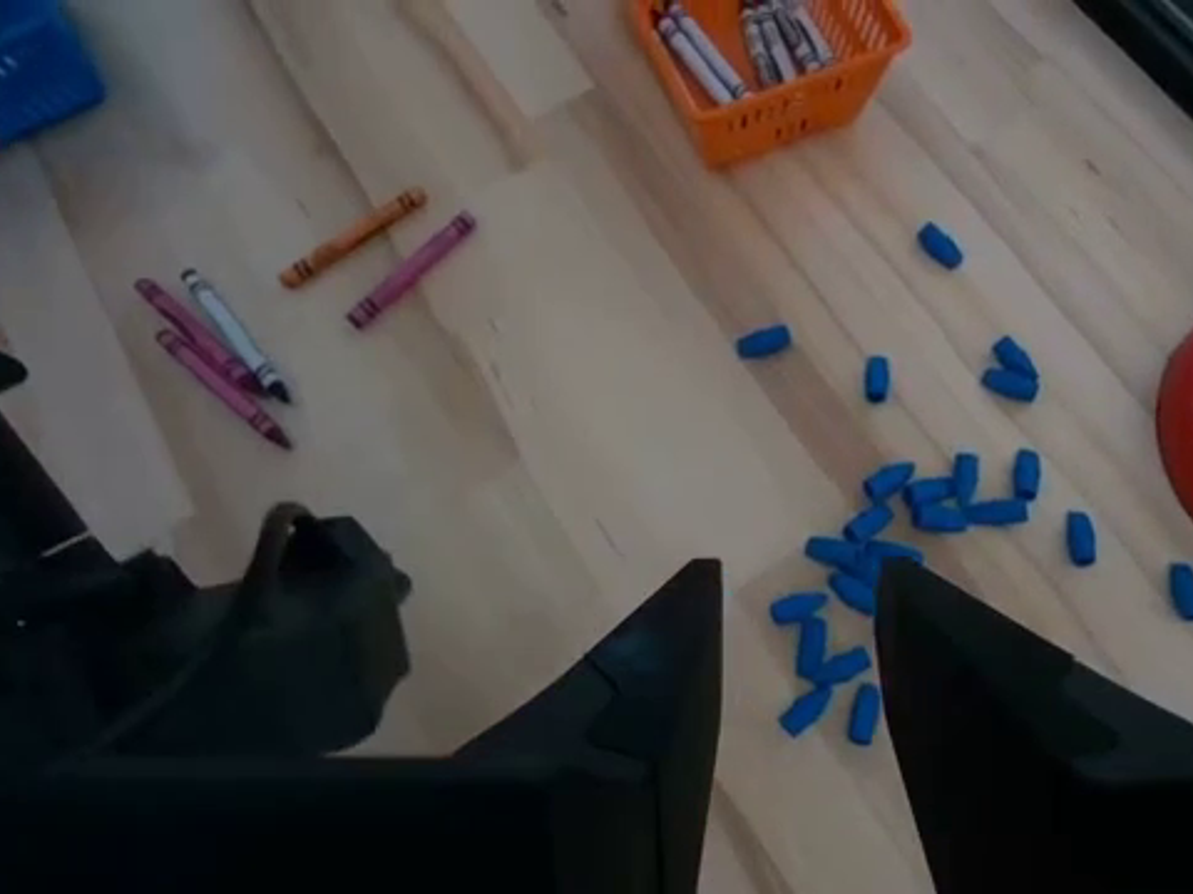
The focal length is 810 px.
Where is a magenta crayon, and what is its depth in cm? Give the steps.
Location: (406, 274)
Edge pixels: (353, 325), (471, 216)
Size in pixels = √((471 − 353)² + (325 − 216)²) = 161 px
Actual size ≈ 7.9 cm
Depth = focal length × actual size / size in pixels = 810 × 7.9 / 161 = 39.7 cm
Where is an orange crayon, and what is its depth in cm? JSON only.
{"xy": [334, 249], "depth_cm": 40.0}
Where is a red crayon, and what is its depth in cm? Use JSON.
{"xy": [212, 351], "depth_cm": 38.5}
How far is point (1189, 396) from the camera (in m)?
0.354
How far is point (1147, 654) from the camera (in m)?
0.341
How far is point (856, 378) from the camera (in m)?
0.381
